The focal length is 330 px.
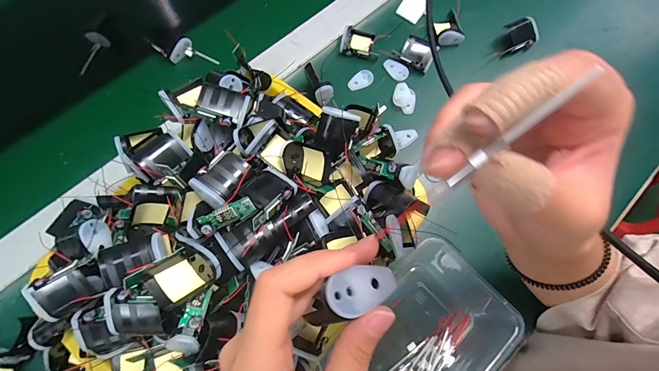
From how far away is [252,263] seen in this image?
26.3 centimetres

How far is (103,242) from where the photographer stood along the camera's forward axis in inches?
11.07

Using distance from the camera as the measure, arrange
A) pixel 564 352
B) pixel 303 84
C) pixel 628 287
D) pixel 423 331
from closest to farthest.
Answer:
pixel 628 287 → pixel 564 352 → pixel 423 331 → pixel 303 84

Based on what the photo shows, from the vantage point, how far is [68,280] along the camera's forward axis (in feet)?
0.805

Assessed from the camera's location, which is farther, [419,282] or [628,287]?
[419,282]

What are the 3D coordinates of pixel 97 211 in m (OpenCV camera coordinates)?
(-0.216, 0.025, 0.306)

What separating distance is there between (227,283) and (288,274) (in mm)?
151

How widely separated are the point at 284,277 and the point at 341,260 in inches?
1.09

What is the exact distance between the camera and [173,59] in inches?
16.85

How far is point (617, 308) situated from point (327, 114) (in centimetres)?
25.7

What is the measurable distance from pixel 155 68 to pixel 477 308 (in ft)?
1.558

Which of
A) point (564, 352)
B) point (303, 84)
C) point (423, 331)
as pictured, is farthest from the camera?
point (303, 84)

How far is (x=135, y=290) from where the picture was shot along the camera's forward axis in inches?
9.35

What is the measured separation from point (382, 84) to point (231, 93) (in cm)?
21.3

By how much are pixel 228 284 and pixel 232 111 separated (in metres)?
0.147

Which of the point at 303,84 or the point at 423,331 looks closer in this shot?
the point at 423,331

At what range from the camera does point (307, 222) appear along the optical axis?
0.883ft

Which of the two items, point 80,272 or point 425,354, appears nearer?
point 80,272

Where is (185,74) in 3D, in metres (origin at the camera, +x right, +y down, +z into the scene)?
(-0.192, -0.148, 0.438)

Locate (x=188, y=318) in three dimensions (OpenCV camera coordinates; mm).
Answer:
(-97, 92, 228)

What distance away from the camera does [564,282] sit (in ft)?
0.767

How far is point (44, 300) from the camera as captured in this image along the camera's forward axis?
24.4cm

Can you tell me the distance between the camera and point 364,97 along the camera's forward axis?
1.411ft
